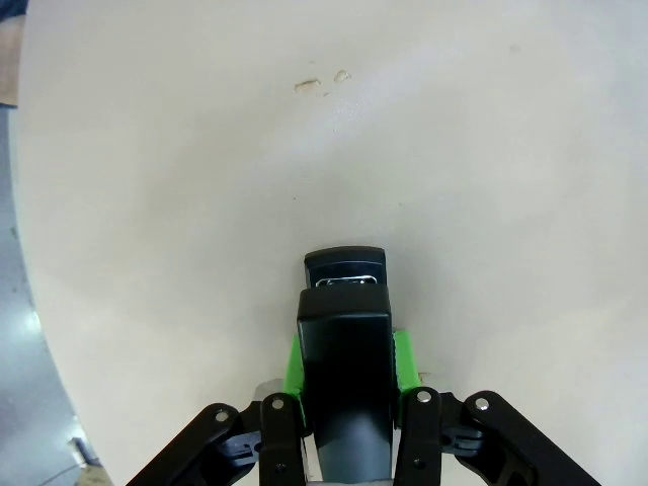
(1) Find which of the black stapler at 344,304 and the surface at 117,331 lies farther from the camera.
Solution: The surface at 117,331
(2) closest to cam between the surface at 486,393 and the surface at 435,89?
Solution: The surface at 486,393
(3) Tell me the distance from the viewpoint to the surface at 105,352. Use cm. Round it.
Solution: 17 cm
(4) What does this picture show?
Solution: A gripper with green fingertips holds a black stapler over a pale surface with a curved edge.
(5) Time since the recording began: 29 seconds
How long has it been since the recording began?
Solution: It has been 29 seconds since the recording began.
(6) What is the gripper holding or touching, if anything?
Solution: The gripper is holding a black stapler.
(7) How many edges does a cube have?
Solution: Twelve edges
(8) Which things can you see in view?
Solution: A black stapler, a black gripper with green fingertips, a pale surface and part of a grey floor.
